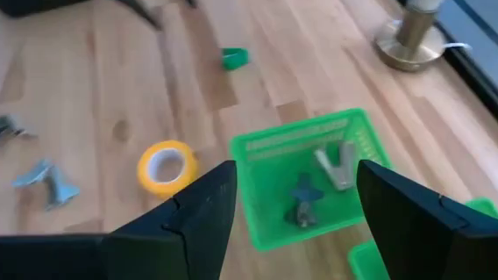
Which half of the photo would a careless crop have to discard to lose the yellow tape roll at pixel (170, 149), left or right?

left

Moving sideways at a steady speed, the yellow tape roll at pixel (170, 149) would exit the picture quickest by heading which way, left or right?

left

